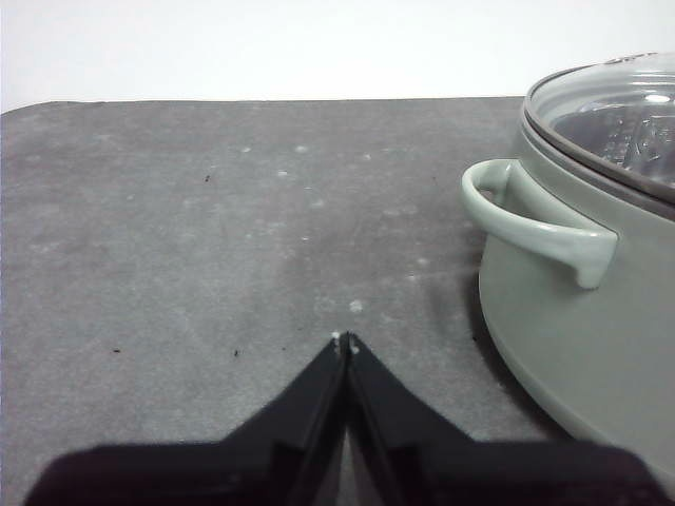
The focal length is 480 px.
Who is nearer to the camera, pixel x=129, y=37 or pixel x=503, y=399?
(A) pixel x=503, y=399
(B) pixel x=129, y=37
(A) pixel x=503, y=399
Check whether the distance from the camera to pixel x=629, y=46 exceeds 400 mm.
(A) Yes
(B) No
(A) Yes
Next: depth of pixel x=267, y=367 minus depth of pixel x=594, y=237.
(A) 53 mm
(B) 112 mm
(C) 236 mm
(B) 112 mm
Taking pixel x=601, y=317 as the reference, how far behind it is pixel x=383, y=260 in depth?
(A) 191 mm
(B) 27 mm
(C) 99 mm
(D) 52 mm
(A) 191 mm
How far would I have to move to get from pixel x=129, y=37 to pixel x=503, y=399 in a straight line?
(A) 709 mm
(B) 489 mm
(A) 709 mm
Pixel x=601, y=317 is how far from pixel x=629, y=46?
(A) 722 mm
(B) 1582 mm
(A) 722 mm
